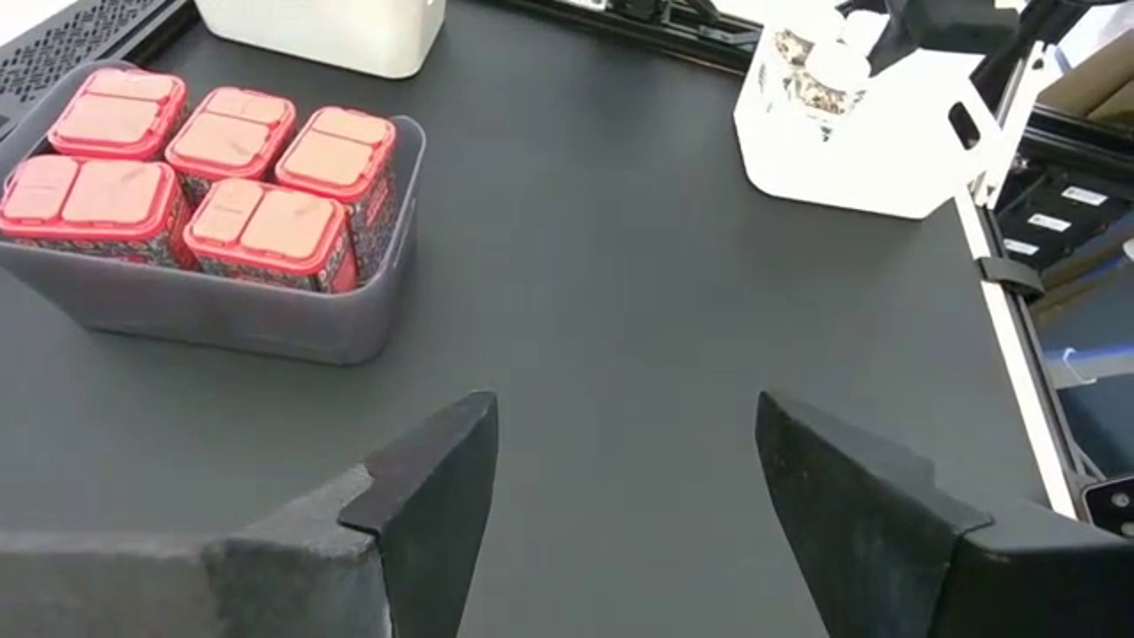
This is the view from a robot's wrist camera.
Question: What would you say the width of the white lid @ 837,64 is, in m?
Answer: Just about 0.047 m.

Question: Does the dark grey tray @ 124,298 or the white lid @ 837,64 sit farther from the camera?
Answer: I'd go with the white lid.

Question: How much is the distance from the white lid @ 837,64 to the dark grey tray @ 124,298, in m?
Answer: ~0.483 m

